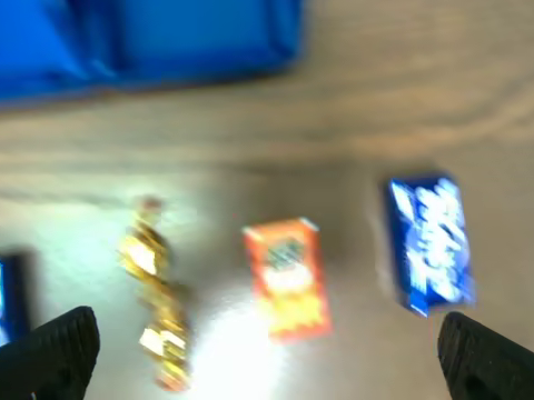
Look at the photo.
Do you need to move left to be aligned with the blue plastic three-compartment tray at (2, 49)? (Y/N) Y
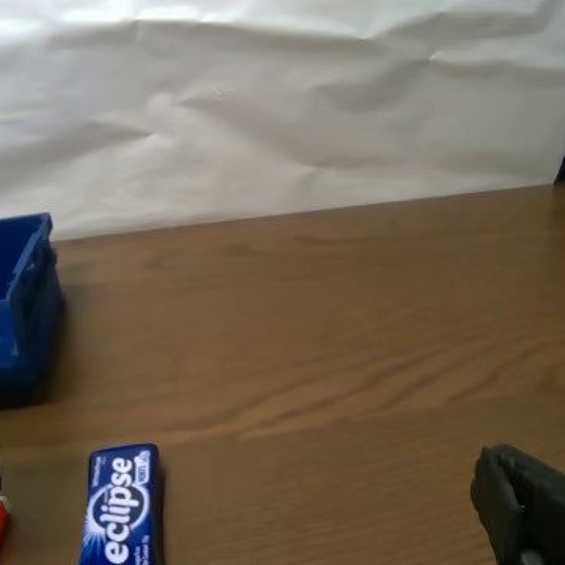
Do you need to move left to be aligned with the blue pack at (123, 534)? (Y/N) Y
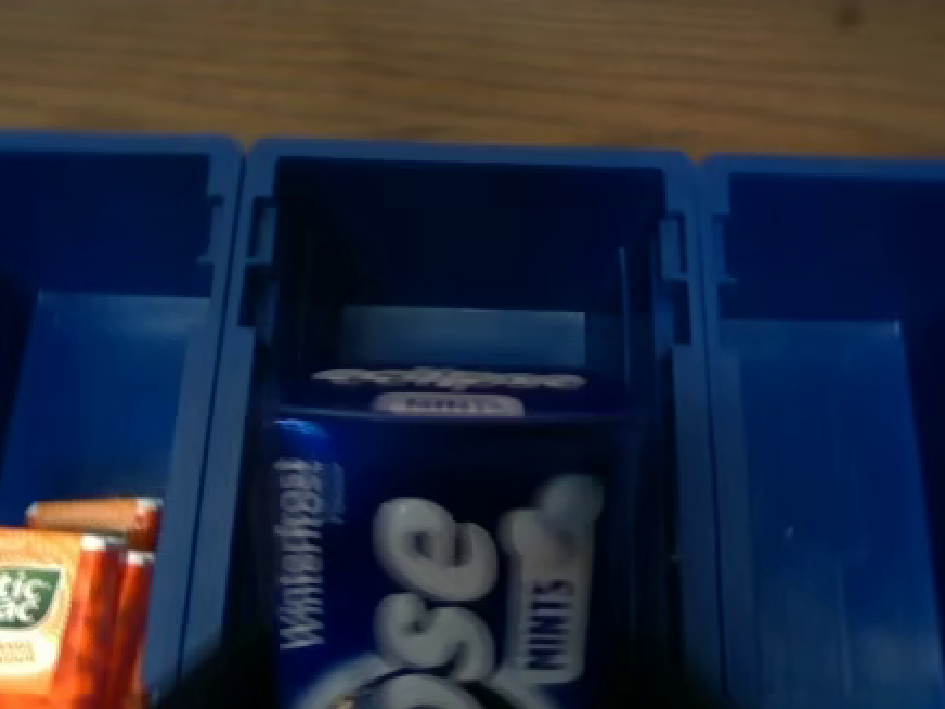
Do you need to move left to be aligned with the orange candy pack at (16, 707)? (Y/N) Y
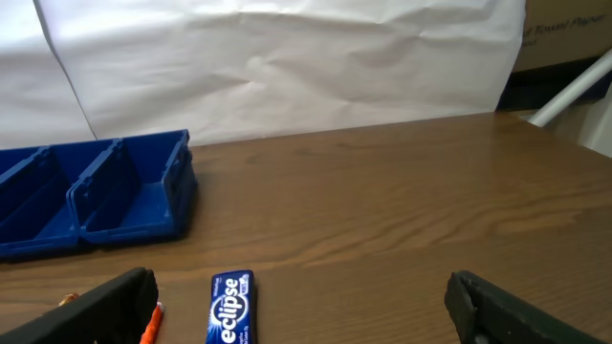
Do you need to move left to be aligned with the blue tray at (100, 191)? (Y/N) Y
